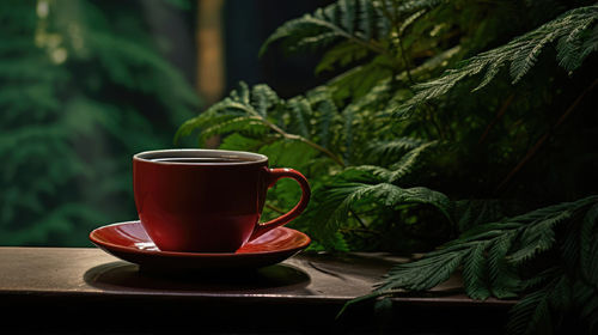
| camera range to the black coffee at (201, 159) | 25.2 in |
| the red saucer camera range | 22.8 in |
| max dimension of the red saucer | 5.3 in |
| true length of the red coffee cup at (207, 198) | 4.3 in |
| est. length of the white inner rim of cup at (201, 154) | 3.5 in |
